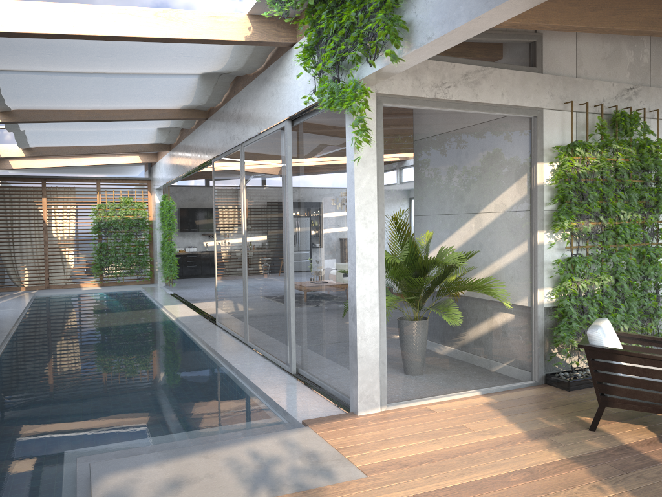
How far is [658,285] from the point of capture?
6001 millimetres

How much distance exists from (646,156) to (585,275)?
4.54 feet

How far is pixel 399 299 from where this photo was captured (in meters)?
4.93

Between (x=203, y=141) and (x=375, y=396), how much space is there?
21.6ft

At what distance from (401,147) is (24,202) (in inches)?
572

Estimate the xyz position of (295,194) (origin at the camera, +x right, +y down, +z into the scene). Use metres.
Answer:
(-0.38, -0.58, 6.17)

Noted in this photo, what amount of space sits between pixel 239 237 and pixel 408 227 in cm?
366

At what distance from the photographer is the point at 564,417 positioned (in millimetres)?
4593

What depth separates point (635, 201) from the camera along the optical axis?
5.74 metres

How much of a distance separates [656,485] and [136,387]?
475 centimetres

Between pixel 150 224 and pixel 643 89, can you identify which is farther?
pixel 150 224

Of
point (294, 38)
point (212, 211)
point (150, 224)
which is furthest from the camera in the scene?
point (212, 211)

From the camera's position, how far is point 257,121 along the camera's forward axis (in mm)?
7021

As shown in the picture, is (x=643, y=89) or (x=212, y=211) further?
(x=212, y=211)

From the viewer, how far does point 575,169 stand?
5503 mm

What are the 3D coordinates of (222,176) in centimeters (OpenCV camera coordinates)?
(-167, -111, 882)

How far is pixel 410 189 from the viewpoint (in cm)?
494

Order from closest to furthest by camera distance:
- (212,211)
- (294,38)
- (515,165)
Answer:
(515,165)
(294,38)
(212,211)

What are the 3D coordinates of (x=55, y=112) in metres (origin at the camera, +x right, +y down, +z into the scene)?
(-4.17, -2.05, 8.69)

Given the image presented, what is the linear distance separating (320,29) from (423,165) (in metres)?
1.43

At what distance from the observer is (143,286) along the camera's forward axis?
646 inches

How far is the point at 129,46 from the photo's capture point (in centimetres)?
586

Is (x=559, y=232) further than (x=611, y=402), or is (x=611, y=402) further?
(x=559, y=232)
